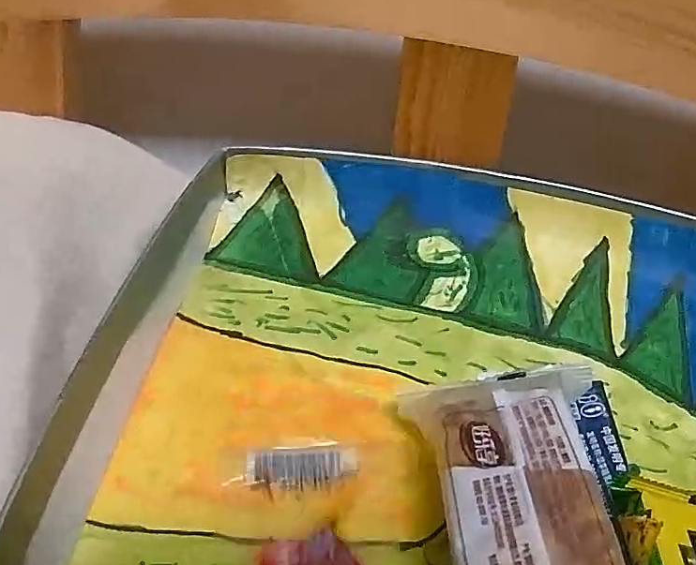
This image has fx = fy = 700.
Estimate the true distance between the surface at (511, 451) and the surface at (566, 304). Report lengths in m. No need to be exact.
approximately 0.11 meters
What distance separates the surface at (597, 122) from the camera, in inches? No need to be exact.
approximately 11 inches
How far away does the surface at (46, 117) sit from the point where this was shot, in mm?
approximately 268 millimeters
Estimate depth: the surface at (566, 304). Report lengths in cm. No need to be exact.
approximately 26 centimeters
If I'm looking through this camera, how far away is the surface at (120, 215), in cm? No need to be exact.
approximately 26 centimeters
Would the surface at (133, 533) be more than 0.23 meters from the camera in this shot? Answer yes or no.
no
